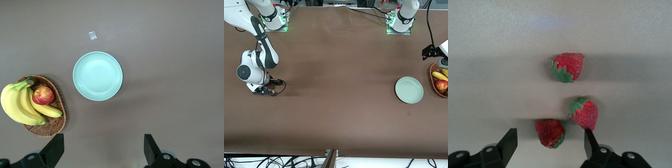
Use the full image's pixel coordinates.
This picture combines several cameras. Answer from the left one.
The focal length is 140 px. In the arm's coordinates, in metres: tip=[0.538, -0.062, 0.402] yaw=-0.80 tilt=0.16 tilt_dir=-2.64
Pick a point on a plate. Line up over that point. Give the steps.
Plate: pixel (98, 75)
Where the gripper would land: (114, 77)
Error right in the image ≈ -0.067 m
Error up in the image ≈ 0.008 m
Image right, in the arm's axes = (cos(yaw), sin(yaw)) = (cos(-0.80), sin(-0.80)) = (0.697, -0.717)
Image up, in the arm's axes = (-sin(yaw), cos(yaw)) = (0.717, 0.697)
Move = error right × image right + error up × image up = -0.067 × (0.697, -0.717) + 0.008 × (0.717, 0.697) = (-0.041, 0.054) m
New position = tip + move = (0.538, -0.062) + (-0.041, 0.054) = (0.497, -0.008) m
Distance to move = √((-0.041)² + 0.054²) = 0.068 m
Lined up already (within 0.02 m)? 0.068 ≥ 0.02, so no
